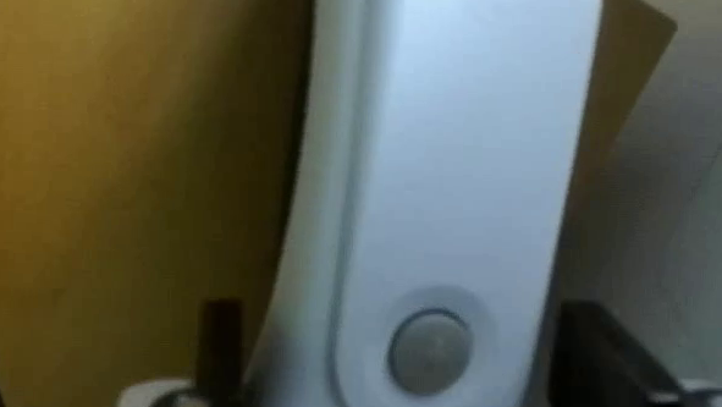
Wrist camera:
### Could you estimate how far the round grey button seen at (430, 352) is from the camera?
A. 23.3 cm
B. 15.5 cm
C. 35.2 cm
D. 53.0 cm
B

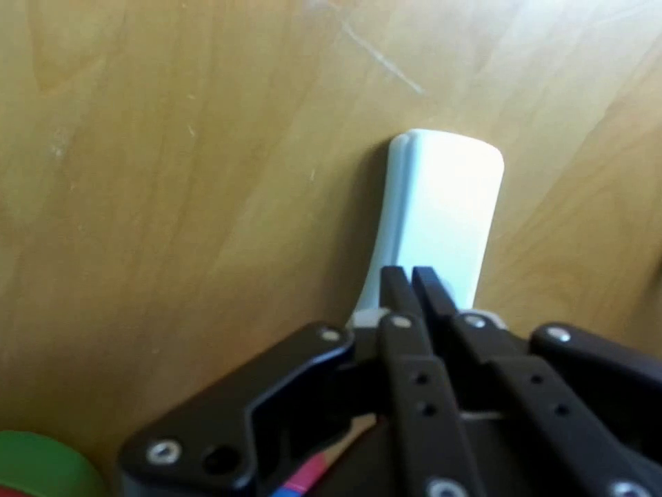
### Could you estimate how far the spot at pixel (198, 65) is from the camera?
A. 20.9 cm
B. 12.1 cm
A

